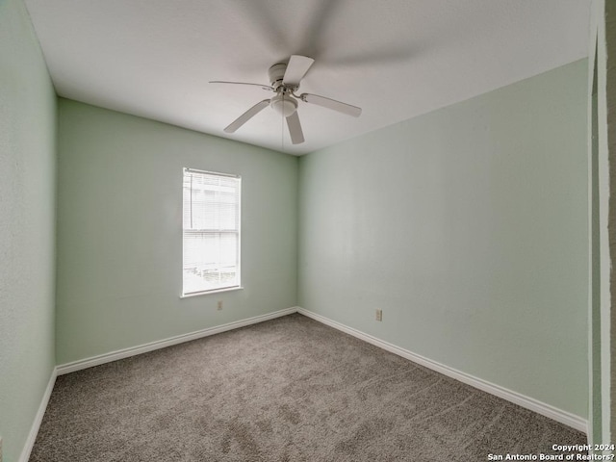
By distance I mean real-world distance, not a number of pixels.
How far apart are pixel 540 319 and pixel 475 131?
1507 mm

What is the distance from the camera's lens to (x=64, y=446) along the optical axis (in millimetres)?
1609

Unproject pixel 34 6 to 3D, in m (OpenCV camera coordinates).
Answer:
(-1.41, -1.16, 1.39)

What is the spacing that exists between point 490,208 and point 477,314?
87 centimetres

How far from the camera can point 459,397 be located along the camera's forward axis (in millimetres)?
2074

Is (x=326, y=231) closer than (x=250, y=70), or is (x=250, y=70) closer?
(x=250, y=70)

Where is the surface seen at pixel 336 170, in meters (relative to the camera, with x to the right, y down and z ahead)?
(0.37, -0.79, 3.54)

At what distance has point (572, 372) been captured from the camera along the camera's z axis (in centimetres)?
179

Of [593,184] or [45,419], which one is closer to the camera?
[593,184]

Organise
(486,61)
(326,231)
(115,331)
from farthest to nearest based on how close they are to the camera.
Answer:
(326,231), (115,331), (486,61)

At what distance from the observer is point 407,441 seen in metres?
1.66

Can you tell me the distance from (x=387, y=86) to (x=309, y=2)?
98cm

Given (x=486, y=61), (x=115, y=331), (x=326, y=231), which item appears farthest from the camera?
(x=326, y=231)

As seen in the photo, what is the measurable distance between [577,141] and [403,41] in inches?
52.0

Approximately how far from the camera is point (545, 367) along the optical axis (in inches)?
74.5

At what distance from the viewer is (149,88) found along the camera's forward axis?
2.19 m

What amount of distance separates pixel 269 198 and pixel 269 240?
0.59 meters

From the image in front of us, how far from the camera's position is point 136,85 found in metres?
2.15

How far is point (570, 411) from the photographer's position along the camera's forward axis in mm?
1791

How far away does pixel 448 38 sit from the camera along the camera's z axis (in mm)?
1593

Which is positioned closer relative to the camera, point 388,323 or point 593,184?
point 593,184

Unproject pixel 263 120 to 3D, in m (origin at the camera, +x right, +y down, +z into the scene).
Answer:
(-0.46, -1.14, 2.79)

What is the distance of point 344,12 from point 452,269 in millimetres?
2082
